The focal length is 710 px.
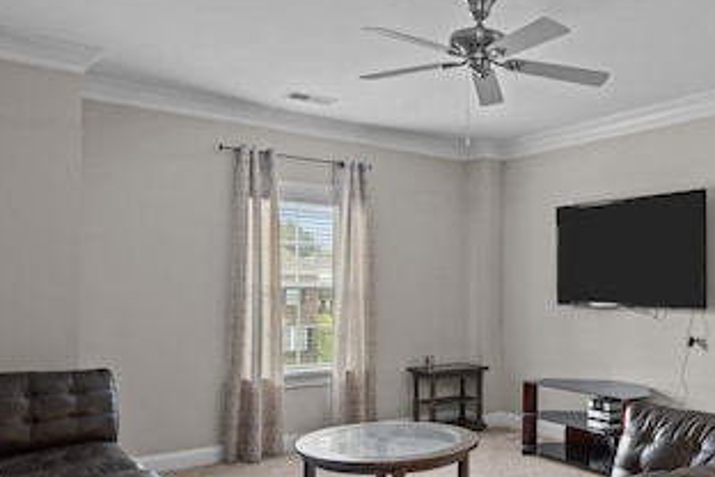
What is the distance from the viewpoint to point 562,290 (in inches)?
228

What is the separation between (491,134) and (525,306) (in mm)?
1565

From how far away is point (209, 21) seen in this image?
3.98 m

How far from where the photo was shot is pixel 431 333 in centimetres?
640

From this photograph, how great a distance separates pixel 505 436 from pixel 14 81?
13.9ft

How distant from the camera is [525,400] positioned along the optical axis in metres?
5.62

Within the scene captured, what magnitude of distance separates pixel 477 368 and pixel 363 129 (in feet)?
7.44

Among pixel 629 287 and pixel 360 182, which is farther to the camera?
pixel 360 182

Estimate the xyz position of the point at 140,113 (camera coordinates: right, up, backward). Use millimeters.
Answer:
(-1392, 809, -5330)

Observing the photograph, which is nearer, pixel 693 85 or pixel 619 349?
pixel 693 85

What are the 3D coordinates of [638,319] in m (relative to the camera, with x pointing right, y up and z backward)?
(2.15, -0.62, -5.17)

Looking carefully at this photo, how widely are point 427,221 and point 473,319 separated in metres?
1.01

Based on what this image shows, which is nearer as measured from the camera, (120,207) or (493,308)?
(120,207)

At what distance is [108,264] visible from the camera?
515 centimetres

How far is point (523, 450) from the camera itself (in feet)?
17.4

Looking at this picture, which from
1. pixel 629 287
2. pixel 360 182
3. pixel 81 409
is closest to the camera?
pixel 81 409

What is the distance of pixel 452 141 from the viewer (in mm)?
6582

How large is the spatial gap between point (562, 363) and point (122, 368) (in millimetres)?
3359

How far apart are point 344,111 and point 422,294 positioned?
1752 millimetres

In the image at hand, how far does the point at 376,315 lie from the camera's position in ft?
20.2

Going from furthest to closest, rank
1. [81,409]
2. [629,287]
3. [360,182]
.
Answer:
1. [360,182]
2. [629,287]
3. [81,409]

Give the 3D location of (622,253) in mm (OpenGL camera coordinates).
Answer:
(2032, -106, -5229)

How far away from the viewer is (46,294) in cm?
440
